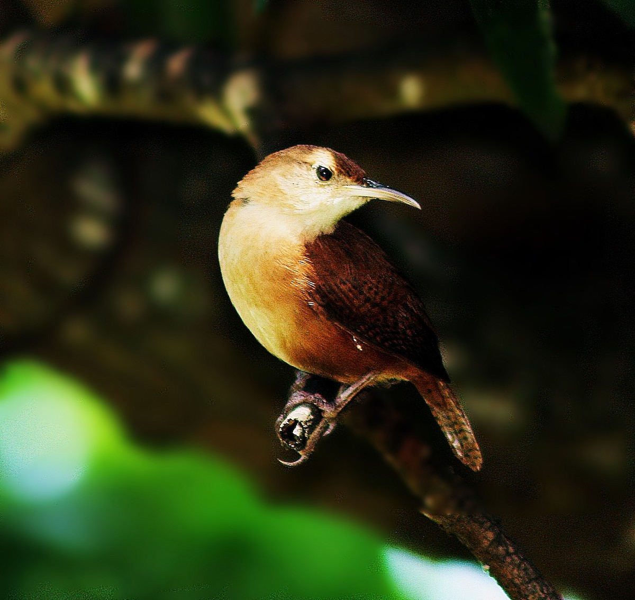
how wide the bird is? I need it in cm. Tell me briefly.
The breadth of the bird is about 5.2cm.
